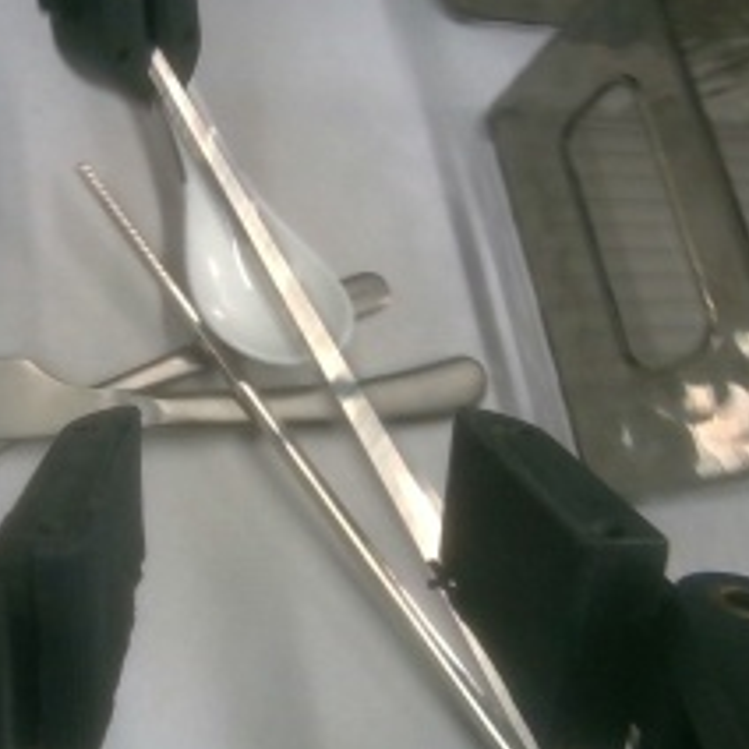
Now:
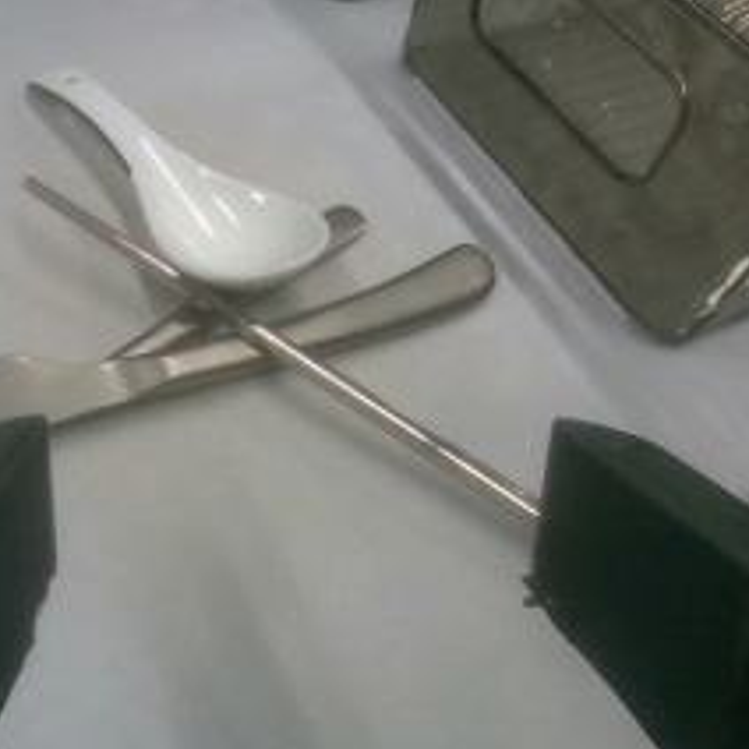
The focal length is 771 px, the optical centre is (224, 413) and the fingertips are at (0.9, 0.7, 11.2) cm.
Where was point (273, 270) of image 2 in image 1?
[277, 357]
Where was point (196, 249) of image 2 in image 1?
[222, 294]
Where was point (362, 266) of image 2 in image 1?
[370, 344]
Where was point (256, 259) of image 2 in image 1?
[268, 337]
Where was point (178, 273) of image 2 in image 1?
[197, 317]
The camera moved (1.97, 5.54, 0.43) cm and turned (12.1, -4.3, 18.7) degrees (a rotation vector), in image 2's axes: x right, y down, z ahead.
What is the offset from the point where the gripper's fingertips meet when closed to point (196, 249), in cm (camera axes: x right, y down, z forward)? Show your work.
Match in image 1: (222, 294)
Lens distortion: small
Corrected for the turn = (222, 294) rotated by (-12.1, 4.3, -18.7) degrees = (267, 452)
Shift in y = 452 - 249 = 203 px
Pixels from centre = 452 - 413 = 39 px
Depth = (focal length · move down - pixels from centre · move ahead) / shift = (771 · 5.54 - 39 · 0.43) / 203 = (4271.34 - 16.77) / 203 = 4254.57 / 203 = 21.0 cm
Right of the camera = (x - centre x) · depth / focal length = (196 - 224) · 21.0 / 771 = -0.8 cm
Down from the camera = (y - centre y) · depth / focal length = (249 - 413) · 21.0 / 771 = -4.5 cm
Offset = (right, down, depth) - fingertips = (-0.8, -4.5, 21.0) - (0.9, 0.7, 11.2) = (-1.7, -5.2, 9.8) cm
If I closed now, would that point be between the fingertips? no
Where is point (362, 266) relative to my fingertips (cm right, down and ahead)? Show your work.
Match in image 1: (370, 344)
Lens distortion: small
Corrected for the turn = (370, 344) rotated by (-12.1, 4.3, -18.7) degrees = (426, 451)
Shift in y = 451 - 266 = 185 px
Pixels from centre = 451 - 413 = 38 px
Depth = (focal length · move down - pixels from centre · move ahead) / shift = (771 · 5.54 - 38 · 0.43) / 185 = (4271.34 - 16.34) / 185 = 4255 / 185 = 23.0 cm
Right of the camera = (x - centre x) · depth / focal length = (362 - 224) · 23.0 / 771 = 4.1 cm
Down from the camera = (y - centre y) · depth / focal length = (266 - 413) · 23.0 / 771 = -4.4 cm
Offset = (right, down, depth) - fingertips = (4.1, -4.4, 23.0) - (0.9, 0.7, 11.2) = (3.2, -5.1, 11.8) cm
If I closed now, would that point be between the fingertips? no
